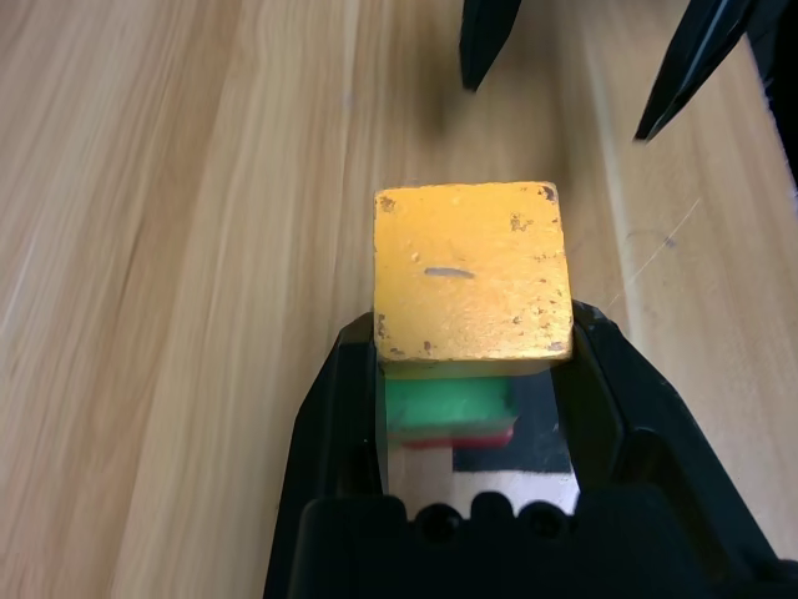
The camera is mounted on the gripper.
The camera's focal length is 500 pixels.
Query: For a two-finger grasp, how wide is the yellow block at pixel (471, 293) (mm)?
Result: 43 millimetres wide.
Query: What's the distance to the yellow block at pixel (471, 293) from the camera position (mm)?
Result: That's 111 millimetres.
